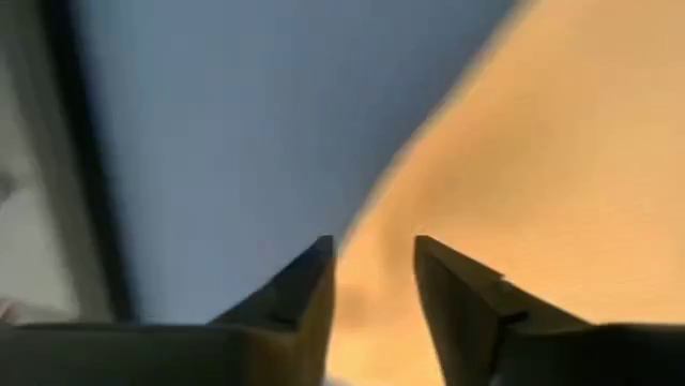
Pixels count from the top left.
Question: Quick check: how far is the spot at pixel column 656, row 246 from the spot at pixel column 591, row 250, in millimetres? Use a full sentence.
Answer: Between the spot at pixel column 656, row 246 and the spot at pixel column 591, row 250, the distance is 18 mm.

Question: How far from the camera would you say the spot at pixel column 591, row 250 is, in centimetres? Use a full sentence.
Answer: The z-distance from the camera to the spot at pixel column 591, row 250 is 11.4 cm.

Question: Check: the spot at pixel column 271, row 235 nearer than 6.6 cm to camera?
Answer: no

